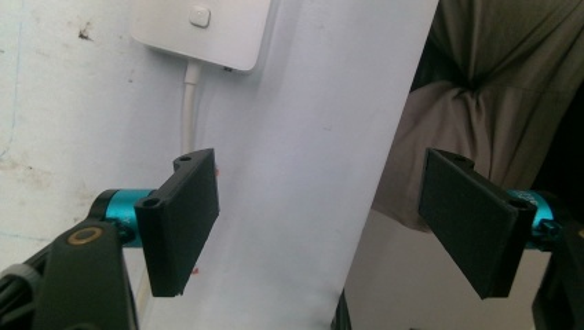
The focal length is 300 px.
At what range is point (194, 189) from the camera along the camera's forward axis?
3.62 inches

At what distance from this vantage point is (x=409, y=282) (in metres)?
1.14

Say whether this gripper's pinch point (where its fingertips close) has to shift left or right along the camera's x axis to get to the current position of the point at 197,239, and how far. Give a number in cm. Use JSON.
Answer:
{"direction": "left", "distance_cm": 4.0}

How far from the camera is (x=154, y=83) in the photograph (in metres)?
0.23

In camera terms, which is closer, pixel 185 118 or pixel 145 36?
pixel 145 36

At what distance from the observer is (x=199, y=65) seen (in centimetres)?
21.5

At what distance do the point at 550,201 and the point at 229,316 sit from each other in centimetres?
27.2

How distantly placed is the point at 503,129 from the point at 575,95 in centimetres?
8.0

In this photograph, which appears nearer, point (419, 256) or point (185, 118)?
point (185, 118)

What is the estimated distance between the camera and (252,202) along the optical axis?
260 mm

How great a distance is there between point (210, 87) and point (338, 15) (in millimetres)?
117

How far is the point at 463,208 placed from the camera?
0.09 metres

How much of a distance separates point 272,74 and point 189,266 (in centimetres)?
18.4

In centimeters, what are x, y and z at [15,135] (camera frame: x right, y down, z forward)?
(-20.8, -2.2, 22.4)

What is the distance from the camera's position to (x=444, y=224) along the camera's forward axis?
10.0cm

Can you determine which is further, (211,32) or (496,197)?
(211,32)

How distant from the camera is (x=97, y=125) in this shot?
23.0 cm

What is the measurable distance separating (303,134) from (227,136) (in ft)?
0.21

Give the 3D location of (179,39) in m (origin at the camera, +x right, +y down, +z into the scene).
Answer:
(-0.074, -0.083, 0.197)

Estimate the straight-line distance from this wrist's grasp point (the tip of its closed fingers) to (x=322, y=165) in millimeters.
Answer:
150

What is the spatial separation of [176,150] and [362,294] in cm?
107.4

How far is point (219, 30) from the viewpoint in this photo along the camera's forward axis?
20.0 centimetres

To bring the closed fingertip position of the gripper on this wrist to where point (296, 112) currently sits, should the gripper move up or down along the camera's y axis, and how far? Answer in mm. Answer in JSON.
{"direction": "up", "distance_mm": 50}

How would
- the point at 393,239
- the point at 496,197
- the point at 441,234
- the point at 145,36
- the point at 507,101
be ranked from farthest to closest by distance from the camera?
1. the point at 393,239
2. the point at 507,101
3. the point at 145,36
4. the point at 441,234
5. the point at 496,197

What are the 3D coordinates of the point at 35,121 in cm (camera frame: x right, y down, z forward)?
(-19.3, -3.2, 22.3)

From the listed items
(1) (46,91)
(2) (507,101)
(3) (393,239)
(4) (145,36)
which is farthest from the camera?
(3) (393,239)

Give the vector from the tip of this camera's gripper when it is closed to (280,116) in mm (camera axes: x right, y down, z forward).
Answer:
(-19, -47, 135)
